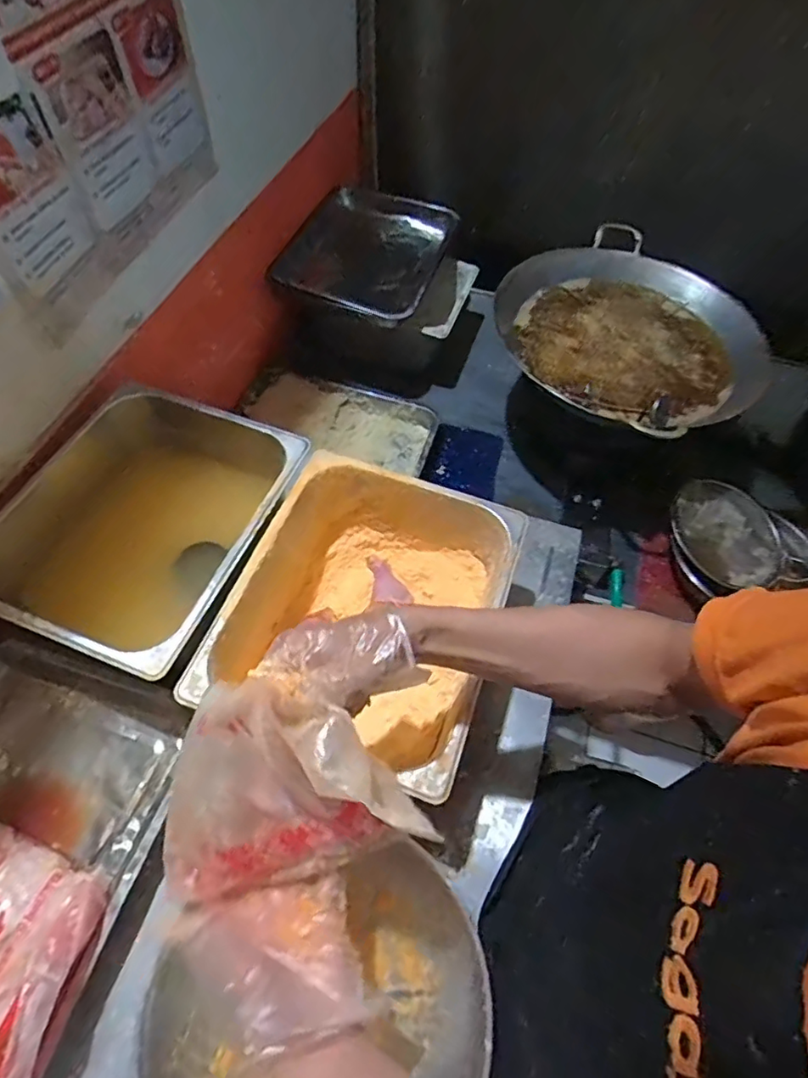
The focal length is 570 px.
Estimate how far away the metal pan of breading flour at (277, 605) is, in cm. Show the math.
Opposite edges: (519, 513), (408, 793)
Real span: about 33.5 cm
Apparent span = sqrt((519 - 408)^2 + (793 - 513)^2) = 301 px
Depth = focal length * real span / apparent span = 570 * 33.5 / 301 = 63.4 cm
